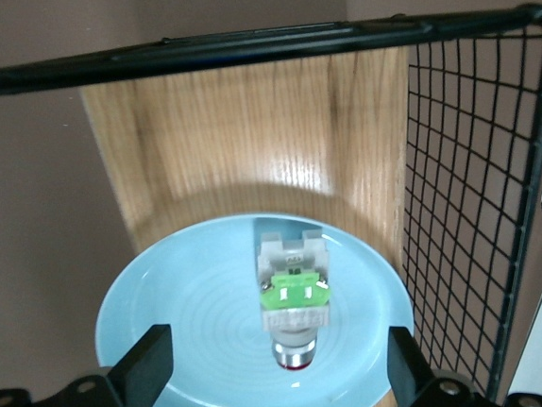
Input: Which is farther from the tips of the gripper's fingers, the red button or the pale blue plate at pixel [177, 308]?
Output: pale blue plate
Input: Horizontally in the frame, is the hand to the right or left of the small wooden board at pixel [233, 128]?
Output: right
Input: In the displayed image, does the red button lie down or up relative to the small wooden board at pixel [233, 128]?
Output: down
